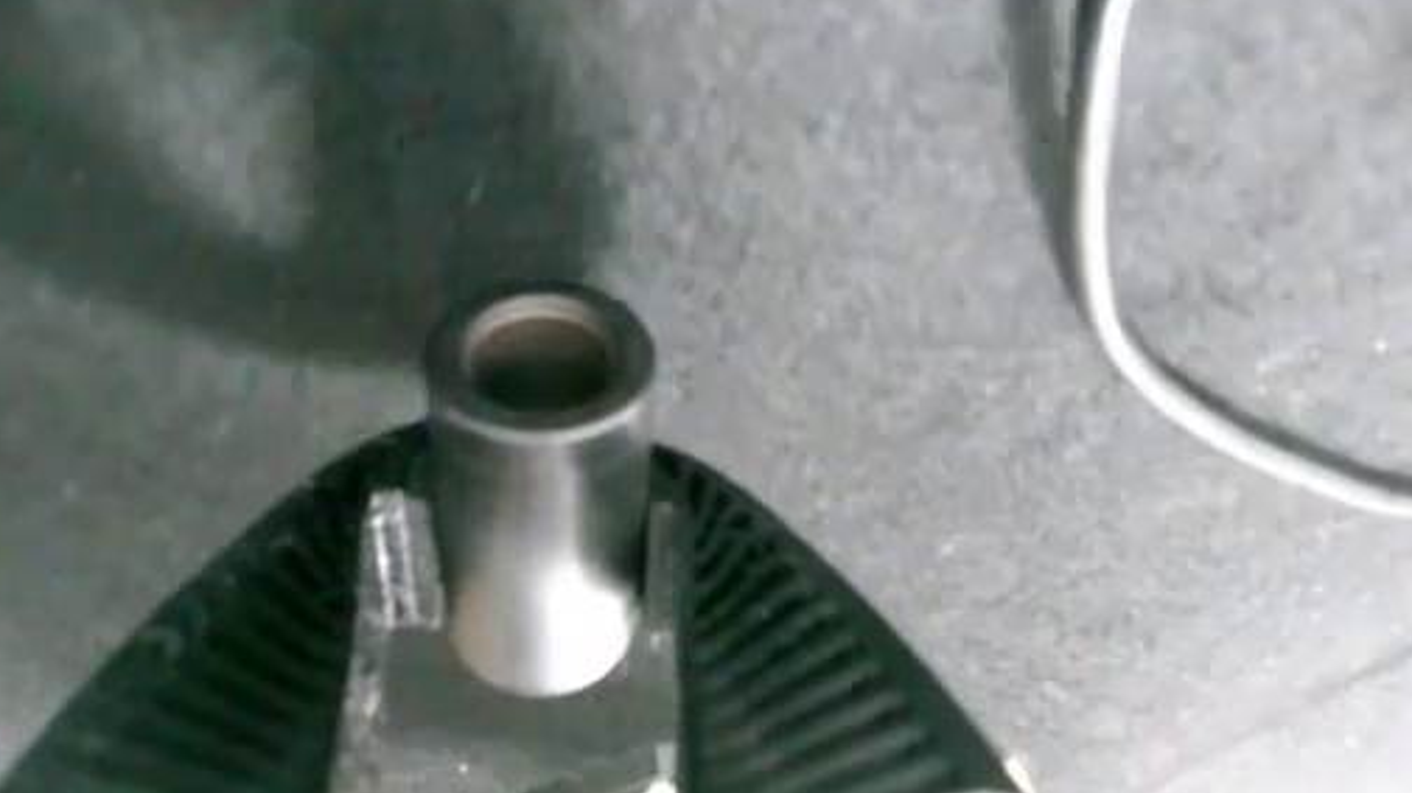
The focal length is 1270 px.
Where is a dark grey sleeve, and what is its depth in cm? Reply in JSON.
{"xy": [542, 449], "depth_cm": 10.3}
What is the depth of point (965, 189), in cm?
12.0
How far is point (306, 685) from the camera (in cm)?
9.4
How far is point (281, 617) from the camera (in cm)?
10.0
